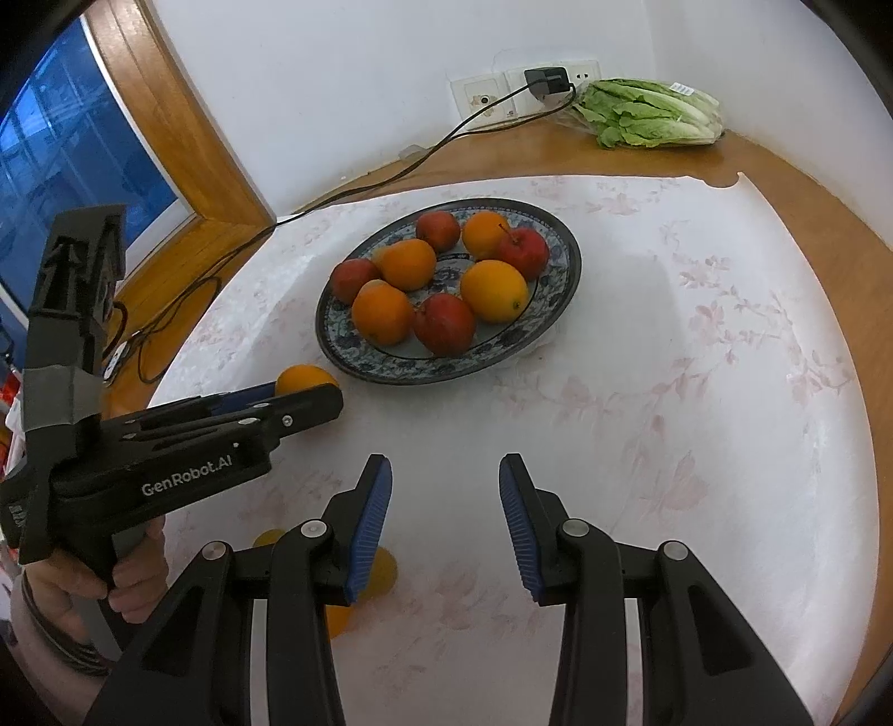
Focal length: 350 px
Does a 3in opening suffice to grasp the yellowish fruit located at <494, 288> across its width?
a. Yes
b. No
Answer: a
